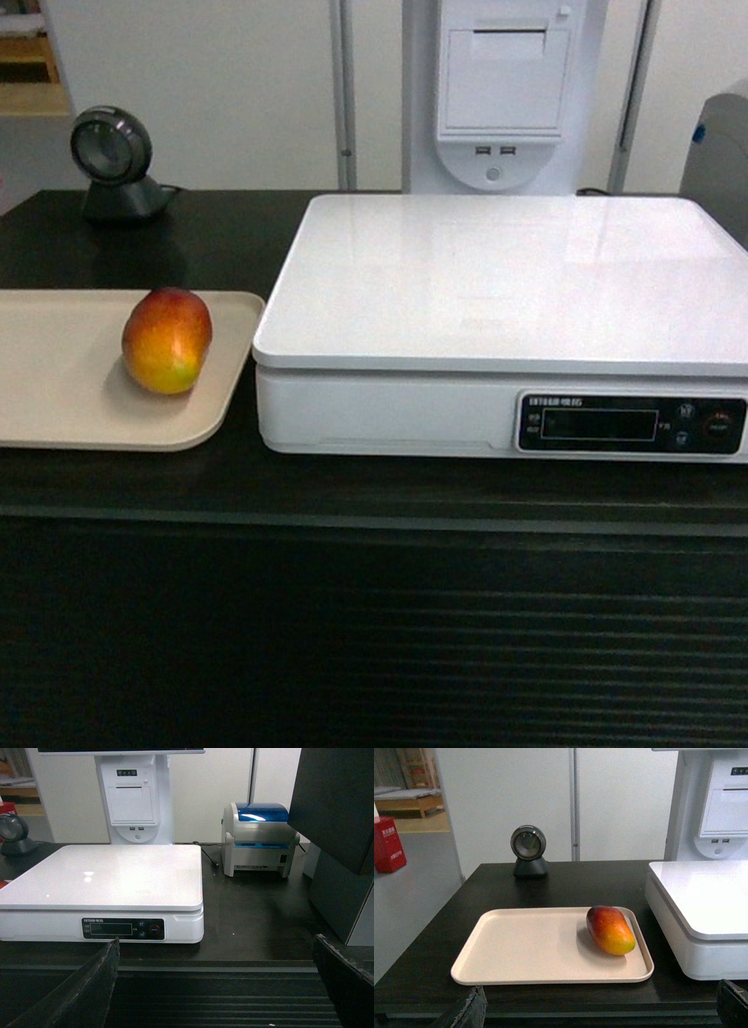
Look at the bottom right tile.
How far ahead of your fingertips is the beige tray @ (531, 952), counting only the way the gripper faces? about 32.0 centimetres
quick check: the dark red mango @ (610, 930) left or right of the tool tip right
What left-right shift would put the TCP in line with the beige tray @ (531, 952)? 8.0 centimetres to the left
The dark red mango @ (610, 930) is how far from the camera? about 44.2 centimetres
